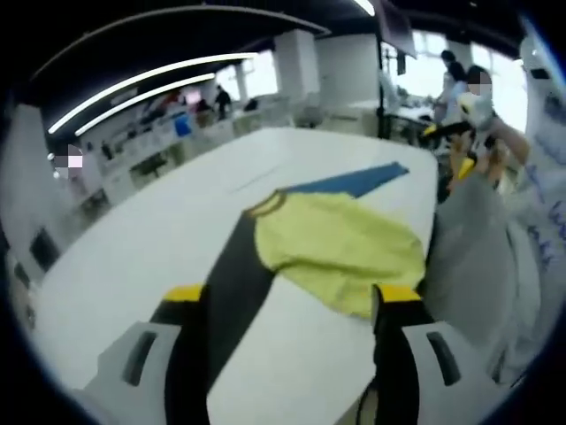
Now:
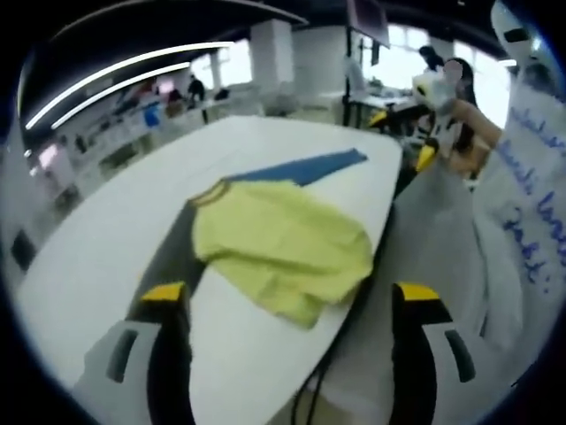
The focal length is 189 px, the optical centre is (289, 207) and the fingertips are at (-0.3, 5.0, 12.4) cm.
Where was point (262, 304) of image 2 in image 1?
[334, 306]
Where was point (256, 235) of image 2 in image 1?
[322, 244]
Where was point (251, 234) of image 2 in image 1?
[318, 243]
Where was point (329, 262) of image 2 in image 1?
[389, 267]
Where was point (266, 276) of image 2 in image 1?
[339, 282]
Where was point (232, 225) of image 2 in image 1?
[296, 235]
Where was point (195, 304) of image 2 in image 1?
[266, 310]
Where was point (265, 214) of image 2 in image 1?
[326, 224]
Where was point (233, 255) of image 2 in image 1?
[303, 263]
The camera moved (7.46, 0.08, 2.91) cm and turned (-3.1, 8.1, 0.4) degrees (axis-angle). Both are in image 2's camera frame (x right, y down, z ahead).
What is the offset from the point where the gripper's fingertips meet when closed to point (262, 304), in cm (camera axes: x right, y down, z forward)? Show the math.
Match in image 1: (334, 306)
Lens distortion: too large to triangulate
Depth by eye ≈ 24.4 cm
Right of the camera ≈ -4.0 cm
Down from the camera ≈ 13.9 cm
Offset = (right, down, depth) - fingertips = (-4.0, 13.9, 24.4) - (-0.3, 5.0, 12.4) = (-3.7, 8.9, 12.0) cm
Between the fingers? no
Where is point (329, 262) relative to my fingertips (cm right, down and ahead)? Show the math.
Match in image 1: (389, 267)
Lens distortion: too large to triangulate
Depth by eye ≈ 28.0 cm
Right of the camera ≈ 6.2 cm
Down from the camera ≈ 8.6 cm
Offset = (right, down, depth) - fingertips = (6.2, 8.6, 28.0) - (-0.3, 5.0, 12.4) = (6.5, 3.6, 15.6) cm
Between the fingers? no
